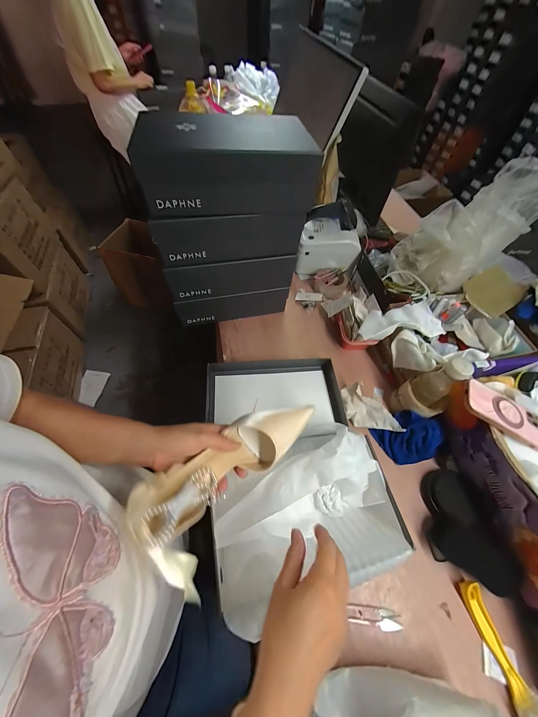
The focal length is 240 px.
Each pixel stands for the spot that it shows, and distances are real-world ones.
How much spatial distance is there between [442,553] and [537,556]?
4.97 inches

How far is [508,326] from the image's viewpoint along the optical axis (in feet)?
1.90

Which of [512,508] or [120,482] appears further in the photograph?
[512,508]

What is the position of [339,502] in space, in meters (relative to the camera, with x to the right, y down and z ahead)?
(0.127, 0.259, 0.433)

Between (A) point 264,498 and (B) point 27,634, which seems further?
(A) point 264,498

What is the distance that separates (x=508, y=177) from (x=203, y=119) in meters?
0.63

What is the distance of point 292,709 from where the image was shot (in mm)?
188

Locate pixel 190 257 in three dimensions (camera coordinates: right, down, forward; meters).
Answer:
(-0.163, -0.210, 0.501)

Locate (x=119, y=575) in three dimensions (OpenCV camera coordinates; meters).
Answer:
(-0.165, 0.240, 0.266)

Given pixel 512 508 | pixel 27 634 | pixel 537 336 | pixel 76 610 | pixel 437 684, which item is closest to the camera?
pixel 27 634

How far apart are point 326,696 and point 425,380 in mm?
513

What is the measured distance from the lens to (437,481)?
0.47m

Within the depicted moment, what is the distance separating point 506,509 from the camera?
413mm

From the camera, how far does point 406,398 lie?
531 millimetres

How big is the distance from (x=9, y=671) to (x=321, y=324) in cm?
71.9

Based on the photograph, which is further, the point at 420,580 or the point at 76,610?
the point at 420,580

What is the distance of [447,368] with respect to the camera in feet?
1.46

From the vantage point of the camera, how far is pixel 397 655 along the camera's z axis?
367mm

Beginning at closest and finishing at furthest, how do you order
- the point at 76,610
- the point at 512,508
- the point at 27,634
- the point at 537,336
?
the point at 27,634
the point at 76,610
the point at 512,508
the point at 537,336

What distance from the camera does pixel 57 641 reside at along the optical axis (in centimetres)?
17.7

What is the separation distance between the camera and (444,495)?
455 mm

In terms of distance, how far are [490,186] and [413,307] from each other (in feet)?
1.03

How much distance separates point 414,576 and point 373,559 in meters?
0.14
